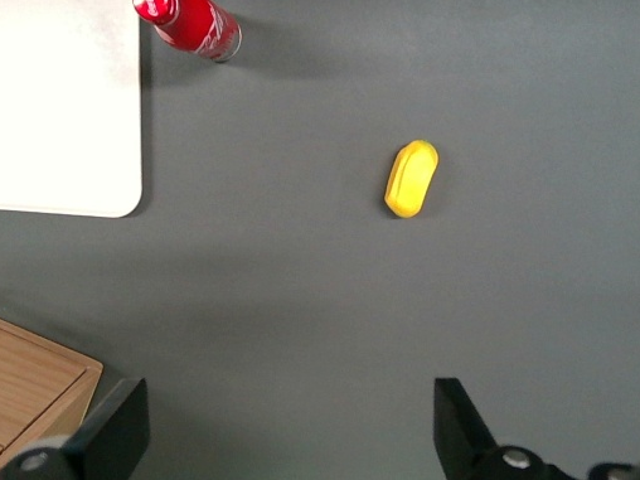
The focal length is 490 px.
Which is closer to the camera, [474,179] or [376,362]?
[474,179]

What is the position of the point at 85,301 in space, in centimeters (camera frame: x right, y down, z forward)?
(-28.3, 7.4, 58.3)

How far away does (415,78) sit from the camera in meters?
0.513

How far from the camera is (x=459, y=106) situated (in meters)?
0.520

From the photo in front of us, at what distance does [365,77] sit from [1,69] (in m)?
0.397

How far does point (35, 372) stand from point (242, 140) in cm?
34.5

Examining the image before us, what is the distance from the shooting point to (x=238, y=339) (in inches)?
23.28

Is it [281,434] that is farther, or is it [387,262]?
[281,434]

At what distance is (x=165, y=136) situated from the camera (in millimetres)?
532

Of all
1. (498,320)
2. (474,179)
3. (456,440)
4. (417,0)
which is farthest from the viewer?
(498,320)

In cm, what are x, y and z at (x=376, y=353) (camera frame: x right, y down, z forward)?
(6.8, 13.7, 59.3)

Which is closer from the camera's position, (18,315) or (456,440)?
(456,440)

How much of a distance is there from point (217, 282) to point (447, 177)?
0.292 metres

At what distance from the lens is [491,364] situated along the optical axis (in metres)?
0.595

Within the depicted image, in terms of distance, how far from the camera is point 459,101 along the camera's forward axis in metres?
0.518

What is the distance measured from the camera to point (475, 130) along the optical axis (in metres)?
0.526

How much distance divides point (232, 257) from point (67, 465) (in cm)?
47.1

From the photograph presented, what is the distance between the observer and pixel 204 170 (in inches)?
21.30

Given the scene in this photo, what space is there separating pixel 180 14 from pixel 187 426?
49.1cm

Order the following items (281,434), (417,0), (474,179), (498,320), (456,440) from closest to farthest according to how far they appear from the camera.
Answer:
1. (456,440)
2. (417,0)
3. (474,179)
4. (498,320)
5. (281,434)

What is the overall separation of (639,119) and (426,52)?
0.244 metres

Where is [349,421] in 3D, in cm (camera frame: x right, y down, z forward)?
(3.7, 22.7, 61.6)

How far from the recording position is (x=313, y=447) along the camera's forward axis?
0.627m
